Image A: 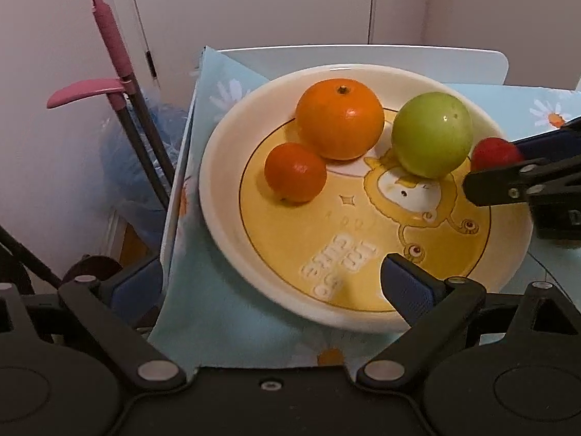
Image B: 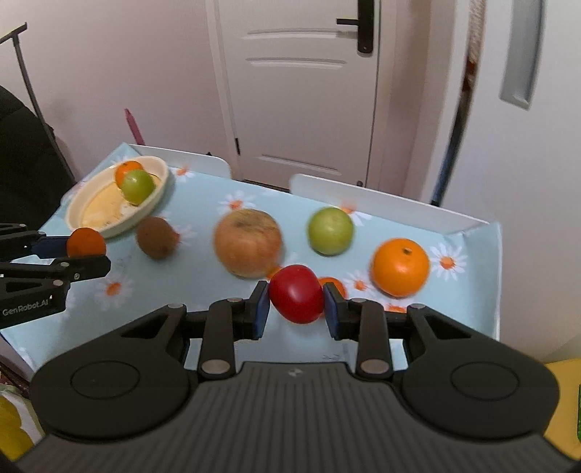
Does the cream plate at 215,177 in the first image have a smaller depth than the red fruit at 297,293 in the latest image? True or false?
False

